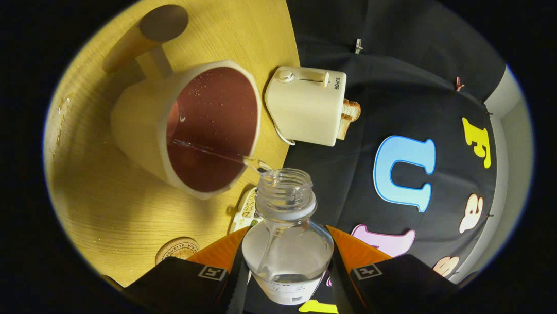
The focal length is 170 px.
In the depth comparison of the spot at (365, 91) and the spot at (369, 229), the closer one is the spot at (369, 229).
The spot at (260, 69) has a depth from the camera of 30.6 centimeters.
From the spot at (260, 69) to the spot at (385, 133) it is 54.8 centimeters.
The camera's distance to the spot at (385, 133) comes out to 57.3 centimeters.
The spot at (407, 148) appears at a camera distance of 52.8 centimeters.
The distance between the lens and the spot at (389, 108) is 60.3 centimeters.
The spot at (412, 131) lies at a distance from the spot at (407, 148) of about 10.2 centimeters.
